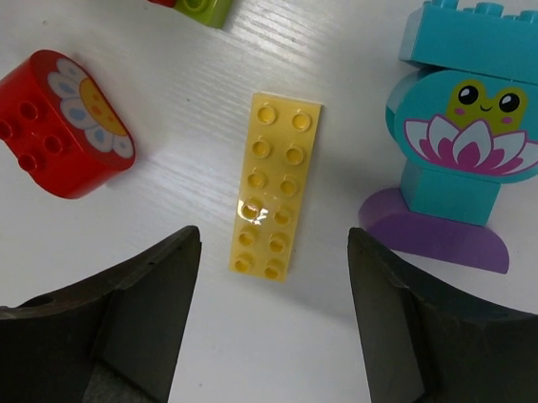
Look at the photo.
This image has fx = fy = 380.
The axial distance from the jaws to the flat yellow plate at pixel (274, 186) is 37 mm.
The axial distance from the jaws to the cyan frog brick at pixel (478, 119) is 29 mm.
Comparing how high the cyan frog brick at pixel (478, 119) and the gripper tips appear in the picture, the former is higher.
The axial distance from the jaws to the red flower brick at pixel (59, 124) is 39 mm.
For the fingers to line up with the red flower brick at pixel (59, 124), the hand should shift 90 mm to the left.
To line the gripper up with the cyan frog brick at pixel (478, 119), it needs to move 78 mm to the right.
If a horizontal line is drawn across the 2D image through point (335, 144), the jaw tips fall below it.
